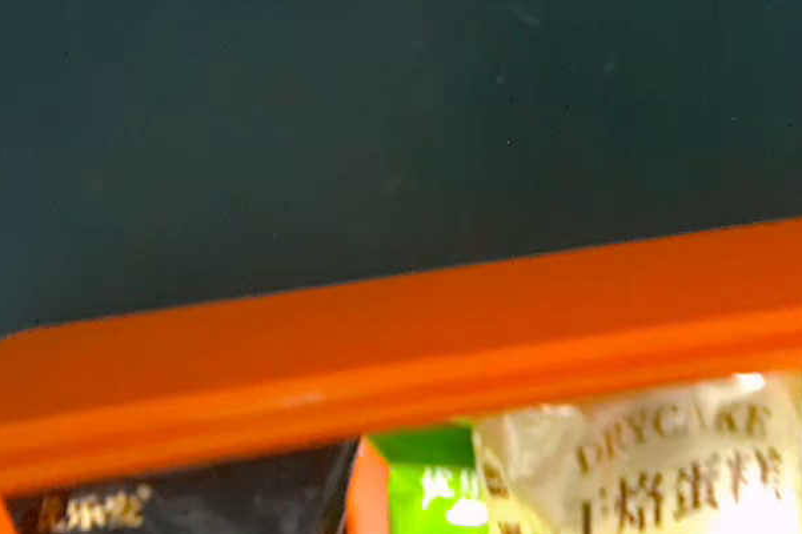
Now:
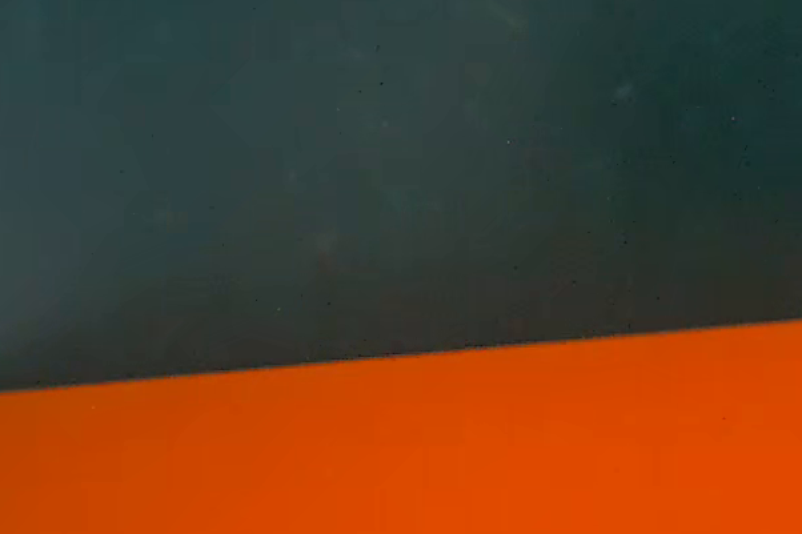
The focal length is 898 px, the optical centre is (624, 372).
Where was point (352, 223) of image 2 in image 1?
[413, 169]
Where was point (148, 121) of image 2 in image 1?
[257, 98]
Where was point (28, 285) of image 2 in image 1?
[157, 227]
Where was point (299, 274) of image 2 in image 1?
[372, 209]
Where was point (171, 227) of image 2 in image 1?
[273, 177]
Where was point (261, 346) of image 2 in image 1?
[343, 266]
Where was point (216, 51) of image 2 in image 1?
[310, 44]
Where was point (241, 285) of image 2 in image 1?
[328, 220]
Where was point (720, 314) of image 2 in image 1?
[680, 225]
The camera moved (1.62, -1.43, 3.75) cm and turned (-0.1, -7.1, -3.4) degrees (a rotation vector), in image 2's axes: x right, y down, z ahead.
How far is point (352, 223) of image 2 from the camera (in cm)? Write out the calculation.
Match in image 1: (413, 169)
Lens distortion: small, but non-square pixels can throw off triangulation
Estimated depth ≈ 9.5 cm
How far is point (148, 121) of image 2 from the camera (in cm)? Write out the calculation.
Match in image 1: (257, 98)
Lens distortion: small, but non-square pixels can throw off triangulation
Estimated depth ≈ 9.3 cm
